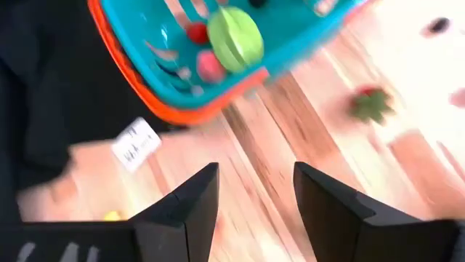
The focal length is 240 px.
Query: How wide do my fingers need to spread to hold the white tag? Tell me briefly.
Result: Probably around 4.9 cm.
Query: At what distance from the camera does the white tag appear? Answer in a sentence.
Result: The white tag sits about 25.8 cm away.
Query: Depth of the small round pink-red toy fruit located at 211,69 from the viewer? Answer in a sentence.
Result: It's roughly 24.8 cm from the lens.
